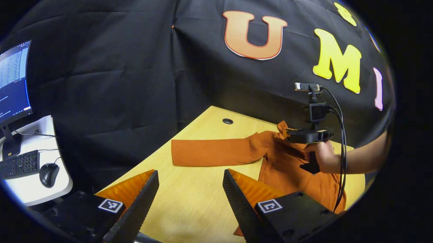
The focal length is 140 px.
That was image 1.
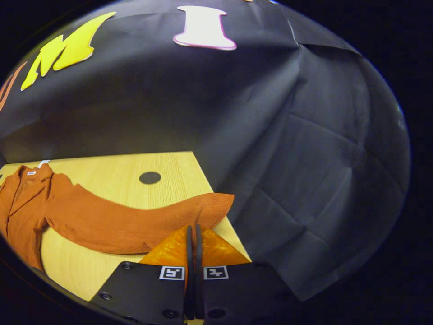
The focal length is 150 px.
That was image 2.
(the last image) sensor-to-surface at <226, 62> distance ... 32.2 centimetres
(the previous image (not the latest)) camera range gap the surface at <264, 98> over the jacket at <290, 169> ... 25.8 centimetres
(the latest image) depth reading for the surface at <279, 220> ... 47.0 centimetres
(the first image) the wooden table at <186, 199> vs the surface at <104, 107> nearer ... The wooden table at <186, 199>
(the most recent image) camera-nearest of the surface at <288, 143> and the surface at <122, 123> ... The surface at <122, 123>
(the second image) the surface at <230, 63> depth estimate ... 32.7 centimetres
